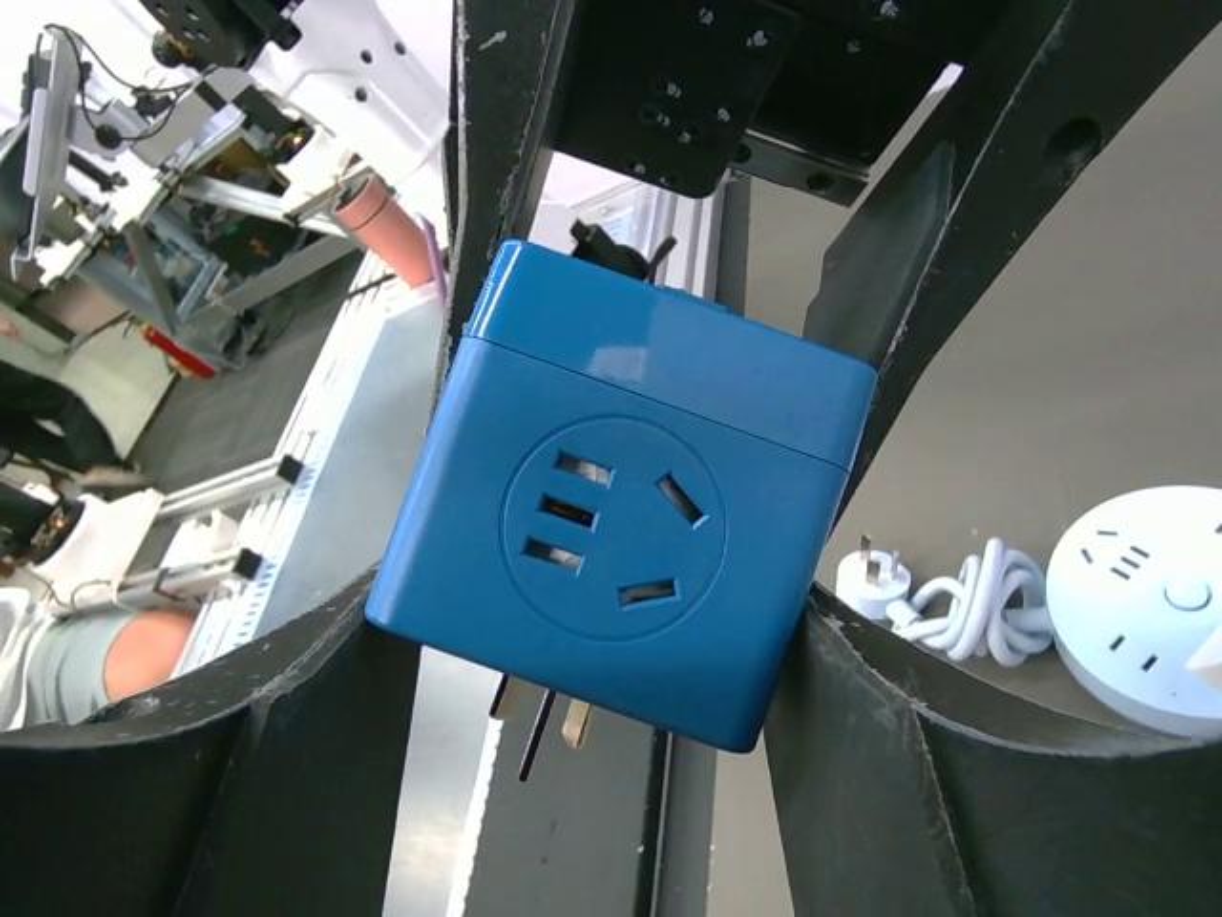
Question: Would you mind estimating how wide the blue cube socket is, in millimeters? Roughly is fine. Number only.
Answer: 56

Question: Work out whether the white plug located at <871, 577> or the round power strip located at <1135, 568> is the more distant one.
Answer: white plug

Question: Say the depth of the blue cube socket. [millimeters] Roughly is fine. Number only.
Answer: 100

